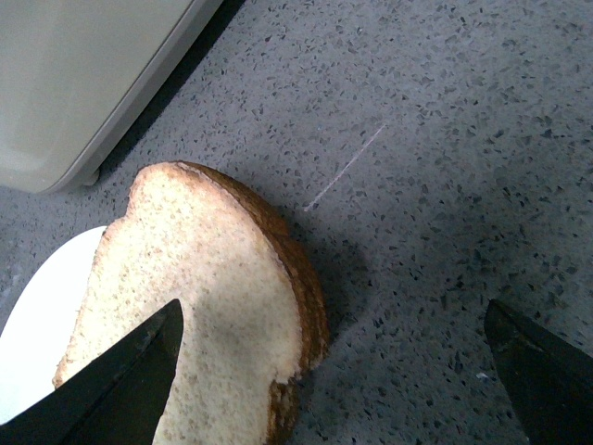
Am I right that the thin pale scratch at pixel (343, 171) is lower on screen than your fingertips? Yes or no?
No
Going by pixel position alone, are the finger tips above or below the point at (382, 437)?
Above
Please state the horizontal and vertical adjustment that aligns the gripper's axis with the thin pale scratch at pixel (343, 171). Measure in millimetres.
9mm right / 20mm up
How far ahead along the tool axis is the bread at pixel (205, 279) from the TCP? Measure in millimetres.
About 12mm
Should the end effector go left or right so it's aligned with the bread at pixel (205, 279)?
Left
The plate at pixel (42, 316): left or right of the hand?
Left
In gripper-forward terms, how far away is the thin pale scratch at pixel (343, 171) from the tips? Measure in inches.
About 2.0in
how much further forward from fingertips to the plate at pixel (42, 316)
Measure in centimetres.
About 7.4cm
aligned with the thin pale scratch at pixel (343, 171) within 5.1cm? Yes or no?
Yes
